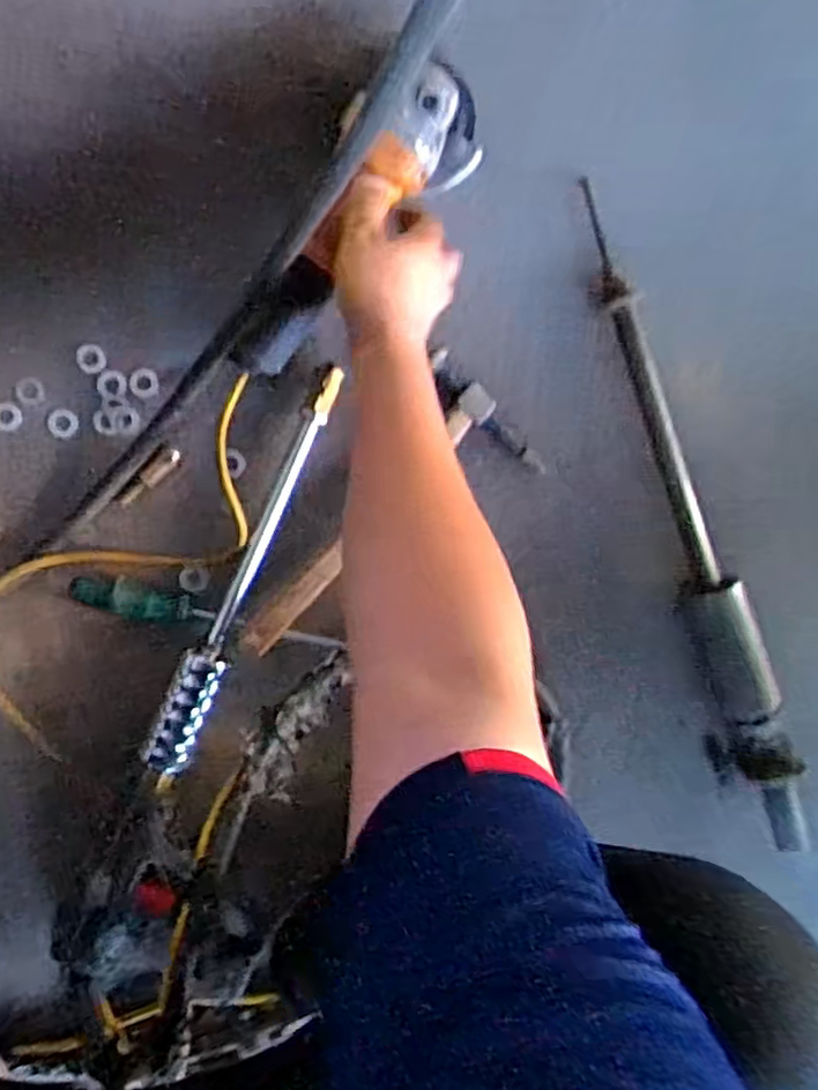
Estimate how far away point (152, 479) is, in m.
0.63
